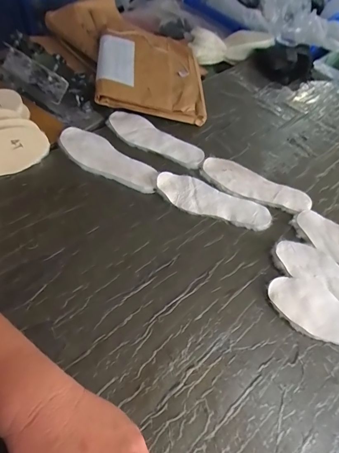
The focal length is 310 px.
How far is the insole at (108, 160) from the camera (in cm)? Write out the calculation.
Endpoints: (59, 136), (156, 185)
Physical size ~ 25.2 cm
Apparent size = sqrt((156 - 59)**2 + (185 - 136)**2) = 109 px
Depth = focal length * physical size / apparent size = 310 * 25.2 / 109 = 71.7 cm
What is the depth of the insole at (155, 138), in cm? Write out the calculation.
Endpoints: (109, 116), (199, 165)
Physical size ~ 25.8 cm
Apparent size = sqrt((199 - 109)**2 + (165 - 116)**2) = 102 px
Depth = focal length * physical size / apparent size = 310 * 25.8 / 102 = 78.4 cm
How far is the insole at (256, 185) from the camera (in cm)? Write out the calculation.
Endpoints: (203, 162), (310, 209)
Physical size ~ 27.3 cm
Apparent size = sqrt((310 - 203)**2 + (209 - 162)**2) = 117 px
Depth = focal length * physical size / apparent size = 310 * 27.3 / 117 = 72.3 cm
